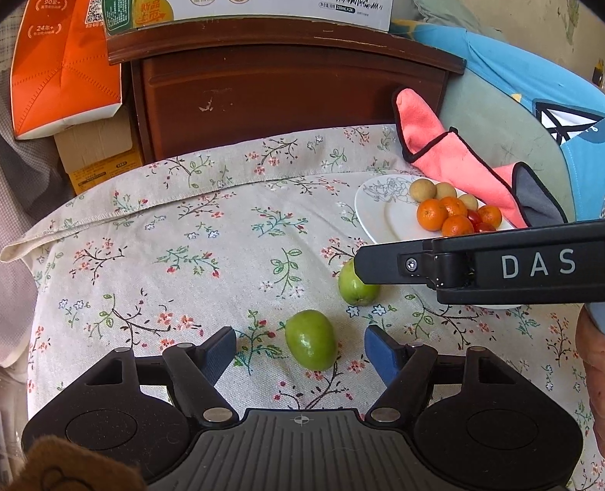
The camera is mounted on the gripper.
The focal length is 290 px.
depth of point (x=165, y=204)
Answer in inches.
Approx. 10.3 in.
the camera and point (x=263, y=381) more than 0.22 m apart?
No.
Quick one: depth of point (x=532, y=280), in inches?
Approx. 2.4 in.
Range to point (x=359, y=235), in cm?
Approx. 24.3 cm.
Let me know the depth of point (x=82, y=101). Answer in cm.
Approx. 24.4 cm.
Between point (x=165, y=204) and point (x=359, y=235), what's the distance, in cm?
Approx. 19.0 cm.
